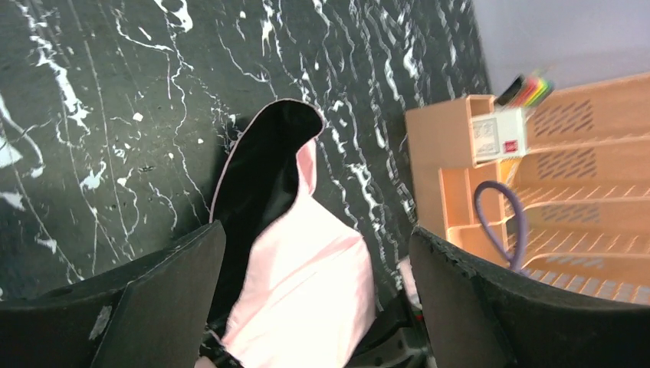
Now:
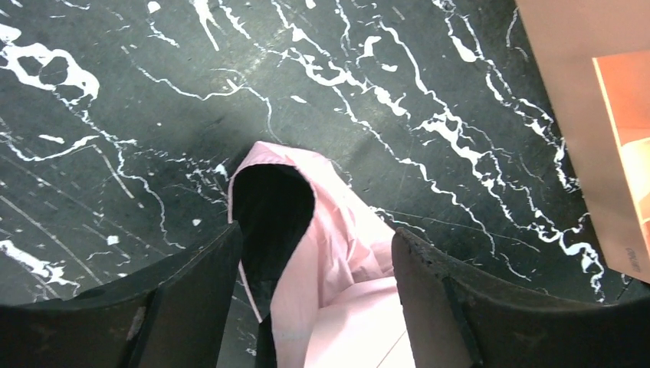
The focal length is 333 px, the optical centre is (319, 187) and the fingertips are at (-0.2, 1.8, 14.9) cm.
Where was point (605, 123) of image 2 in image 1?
[441, 214]
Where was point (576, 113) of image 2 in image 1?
[427, 206]
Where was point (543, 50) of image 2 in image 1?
[416, 161]
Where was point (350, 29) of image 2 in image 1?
[330, 91]
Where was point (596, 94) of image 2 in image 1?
[439, 190]
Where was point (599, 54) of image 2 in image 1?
[442, 166]
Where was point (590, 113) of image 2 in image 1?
[434, 205]
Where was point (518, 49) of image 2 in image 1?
[405, 154]
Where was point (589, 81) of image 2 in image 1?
[436, 182]
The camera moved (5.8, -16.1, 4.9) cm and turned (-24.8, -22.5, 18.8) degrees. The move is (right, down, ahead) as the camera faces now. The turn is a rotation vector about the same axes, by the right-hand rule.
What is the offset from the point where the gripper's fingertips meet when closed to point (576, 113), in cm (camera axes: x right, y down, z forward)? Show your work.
Same point in image 1: (427, 206)
Lens distortion: small
Corrected for the turn = (427, 206) rotated by (24.8, 22.5, -18.8) degrees = (599, -40)
Parallax in y = -40 - 113 = -153 px
Pixels from centre = -40 - 187 = -227 px
Depth = (focal length * move down - pixels from centre * move ahead) / parallax = (333 * (-16.1) - (-227) * 4.9) / (-153) = (-5361.3 - (-1112.3)) / (-153) = -4249 / (-153) = 27.8 cm
Right of the camera ≈ 21.8 cm
Down from the camera ≈ -6.2 cm
From the fingertips = (right, down, depth) - fingertips = (21.8, -6.2, 27.8) - (-0.2, 1.8, 14.9) = (22.0, -8.0, 12.9) cm
Between the fingers? no
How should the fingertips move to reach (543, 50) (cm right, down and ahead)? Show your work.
Same point in image 1: (416, 161)
Lens distortion: small
Corrected for the turn = (416, 161) rotated by (24.8, 22.5, -18.8) degrees = (572, -103)
Parallax in y = -103 - 50 = -153 px
Pixels from centre = -103 - 187 = -290 px
Depth = (focal length * move down - pixels from centre * move ahead) / parallax = (333 * (-16.1) - (-290) * 4.9) / (-153) = (-5361.3 - (-1421)) / (-153) = -3940.3 / (-153) = 25.8 cm
Right of the camera ≈ 17.7 cm
Down from the camera ≈ -10.7 cm
From the fingertips = (right, down, depth) - fingertips = (17.7, -10.7, 25.8) - (-0.2, 1.8, 14.9) = (17.9, -12.5, 10.9) cm
Between the fingers? no
